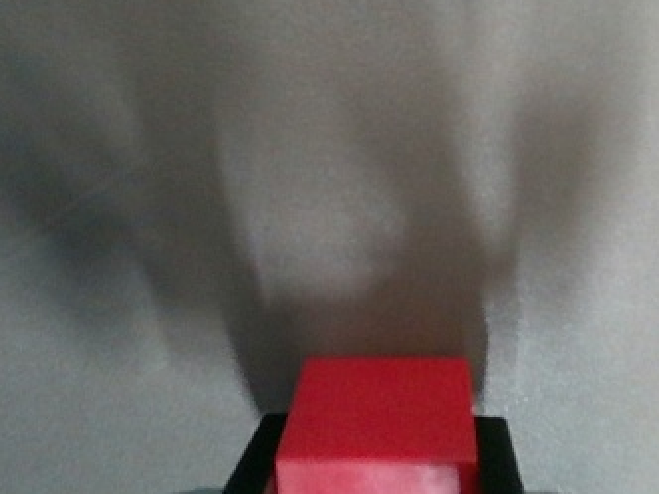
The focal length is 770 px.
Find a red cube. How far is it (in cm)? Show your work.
Pixel: (378, 451)
Endpoints: (278, 487), (477, 487)
Size in pixels = 477 − 278 = 199 px
Real size ≈ 3.4 cm
Distance = focal length × real size ÷ size in pixels = 770 × 3.4 ÷ 199 = 13.2 cm
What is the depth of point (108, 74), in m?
0.138
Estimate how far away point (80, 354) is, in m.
0.160
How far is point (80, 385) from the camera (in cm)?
16.2
